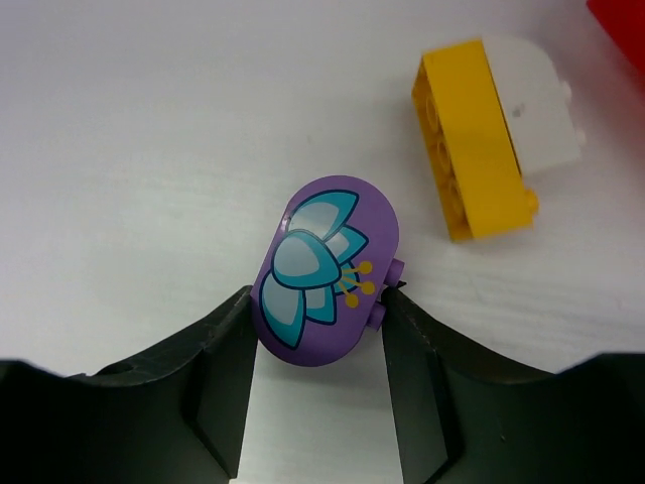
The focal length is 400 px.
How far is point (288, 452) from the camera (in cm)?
15.5
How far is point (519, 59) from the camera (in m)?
0.127
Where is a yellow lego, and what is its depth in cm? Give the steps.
Pixel: (487, 201)
Edge pixels: (447, 47), (497, 233)
Size in pixels = sqrt((497 - 447)**2 + (233 - 47)**2) = 193 px
Physical size ~ 6.3 cm
Depth = focal length * physical size / size in pixels = 400 * 6.3 / 193 = 13.1 cm
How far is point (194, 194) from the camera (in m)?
0.166
